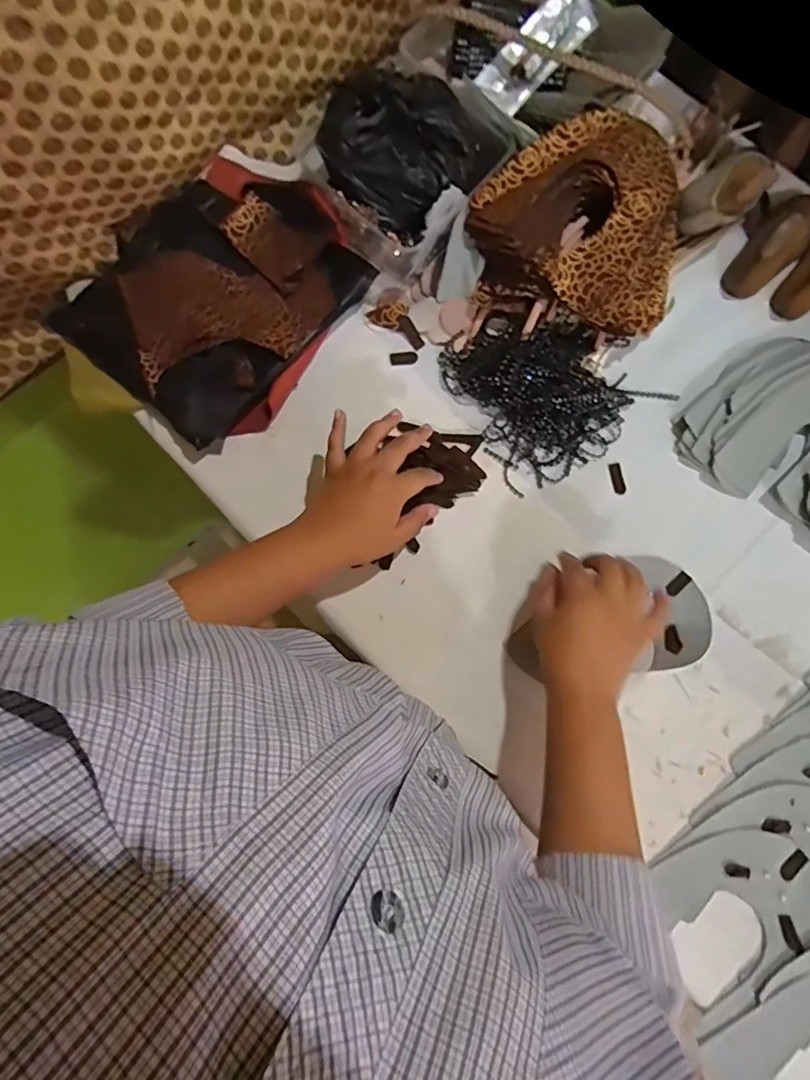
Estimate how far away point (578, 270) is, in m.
0.461
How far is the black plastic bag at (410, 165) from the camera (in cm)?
49.0
